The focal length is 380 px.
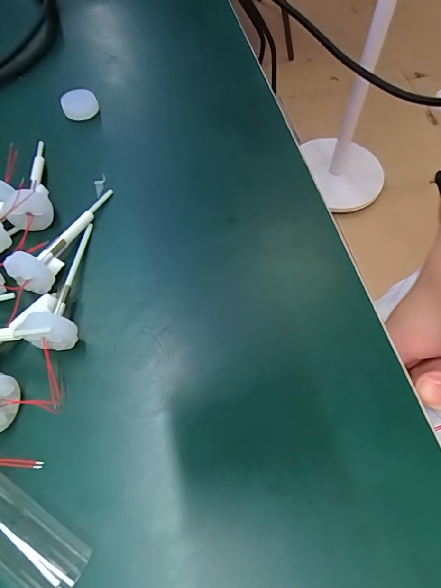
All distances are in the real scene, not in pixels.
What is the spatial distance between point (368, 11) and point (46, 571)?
283.4 cm

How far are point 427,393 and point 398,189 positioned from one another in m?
1.17

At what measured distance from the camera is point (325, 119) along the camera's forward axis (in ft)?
4.96

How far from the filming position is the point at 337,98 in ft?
4.88

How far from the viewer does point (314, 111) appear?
57.94 inches

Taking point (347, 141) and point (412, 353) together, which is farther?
point (347, 141)

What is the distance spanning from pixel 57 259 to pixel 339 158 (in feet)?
3.62

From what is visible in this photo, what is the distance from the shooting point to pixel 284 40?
1392 mm

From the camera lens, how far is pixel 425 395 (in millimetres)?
153

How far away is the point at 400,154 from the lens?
1159 mm

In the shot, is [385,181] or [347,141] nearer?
[347,141]

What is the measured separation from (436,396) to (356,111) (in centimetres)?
105.9

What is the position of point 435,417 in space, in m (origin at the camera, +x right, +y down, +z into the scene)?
(0.085, 0.049, 0.150)

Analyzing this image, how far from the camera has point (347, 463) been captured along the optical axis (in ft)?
1.91

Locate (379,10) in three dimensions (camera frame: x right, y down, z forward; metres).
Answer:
(0.326, -0.581, 0.776)

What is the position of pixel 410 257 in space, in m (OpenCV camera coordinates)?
(0.501, -0.097, 0.995)

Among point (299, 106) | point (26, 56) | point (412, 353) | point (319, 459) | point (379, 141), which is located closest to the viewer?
point (412, 353)

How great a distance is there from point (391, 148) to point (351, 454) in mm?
940

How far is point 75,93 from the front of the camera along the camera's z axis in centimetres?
22.7

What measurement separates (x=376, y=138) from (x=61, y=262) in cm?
116.4

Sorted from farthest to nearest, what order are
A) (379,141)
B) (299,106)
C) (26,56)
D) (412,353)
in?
(299,106) > (379,141) > (26,56) > (412,353)

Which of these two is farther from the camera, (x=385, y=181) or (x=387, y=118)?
(x=385, y=181)

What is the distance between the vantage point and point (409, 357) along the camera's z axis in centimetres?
17.8
